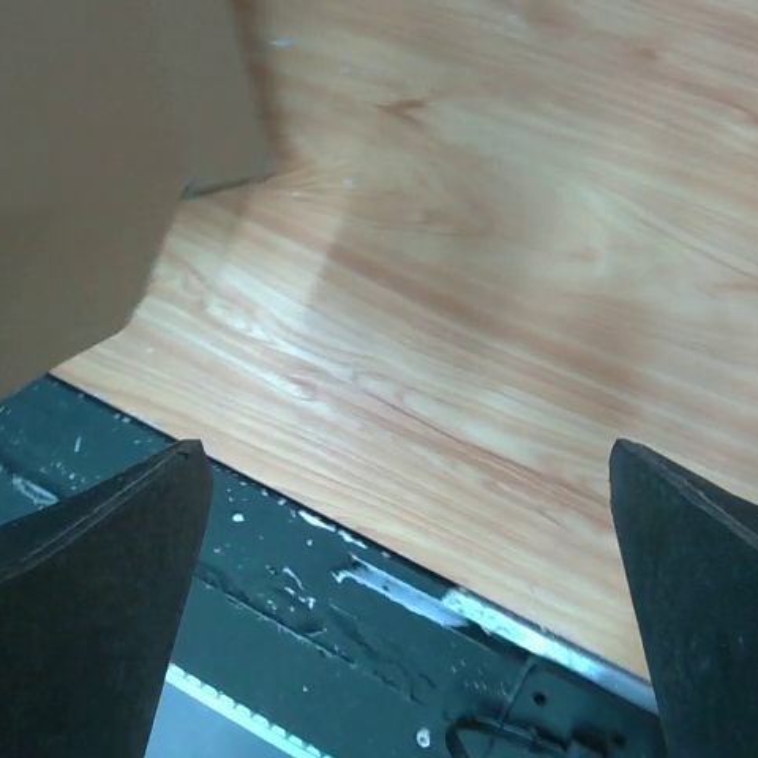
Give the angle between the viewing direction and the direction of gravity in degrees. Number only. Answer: 18
